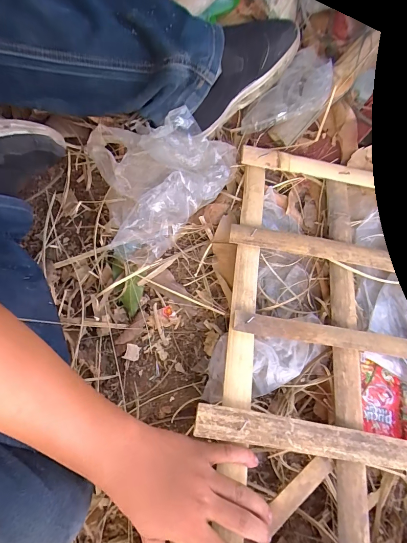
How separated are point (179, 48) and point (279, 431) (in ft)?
1.608

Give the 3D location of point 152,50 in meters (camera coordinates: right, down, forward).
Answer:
(-0.070, -0.298, 0.412)

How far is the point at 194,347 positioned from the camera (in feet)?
1.314

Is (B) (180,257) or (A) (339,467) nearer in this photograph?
(A) (339,467)

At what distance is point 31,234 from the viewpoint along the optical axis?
45.4 cm

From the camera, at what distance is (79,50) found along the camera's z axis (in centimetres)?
38.2

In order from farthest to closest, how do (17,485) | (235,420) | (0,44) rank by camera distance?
(0,44)
(235,420)
(17,485)

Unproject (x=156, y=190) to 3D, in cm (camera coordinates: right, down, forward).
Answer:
(-6.5, -11.2, 42.0)

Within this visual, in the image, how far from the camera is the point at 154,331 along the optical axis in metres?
0.402

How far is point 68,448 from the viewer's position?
240mm

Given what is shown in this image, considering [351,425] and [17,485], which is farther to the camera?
[351,425]

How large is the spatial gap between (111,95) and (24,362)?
1.231 feet

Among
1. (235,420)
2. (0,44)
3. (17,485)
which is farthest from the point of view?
(0,44)

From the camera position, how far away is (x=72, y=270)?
43.6 cm

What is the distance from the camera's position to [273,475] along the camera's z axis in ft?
1.216

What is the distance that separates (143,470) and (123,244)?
10.63 inches

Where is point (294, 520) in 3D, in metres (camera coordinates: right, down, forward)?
(0.109, 0.297, 0.364)

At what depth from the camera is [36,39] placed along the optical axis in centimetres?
35.1

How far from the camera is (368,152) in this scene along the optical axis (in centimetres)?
51.6

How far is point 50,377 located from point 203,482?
0.167 meters

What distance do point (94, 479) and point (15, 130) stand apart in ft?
1.319

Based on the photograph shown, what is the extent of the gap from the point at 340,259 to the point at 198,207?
0.704 feet
